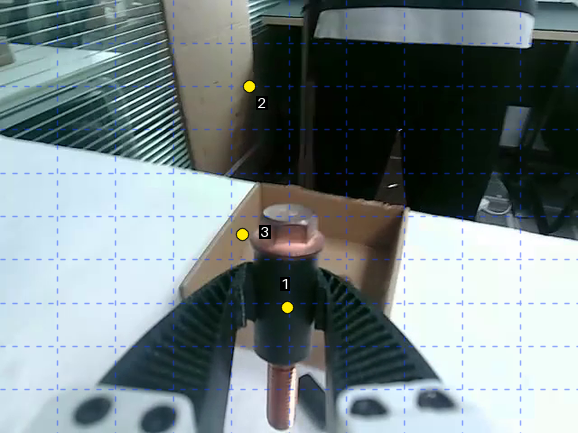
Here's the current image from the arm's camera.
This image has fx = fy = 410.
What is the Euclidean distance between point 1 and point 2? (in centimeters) roughly 141.0 cm
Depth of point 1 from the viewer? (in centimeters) roughly 12.9 cm
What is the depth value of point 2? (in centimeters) roughly 144.1 cm
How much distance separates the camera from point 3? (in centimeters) roughly 39.6 cm
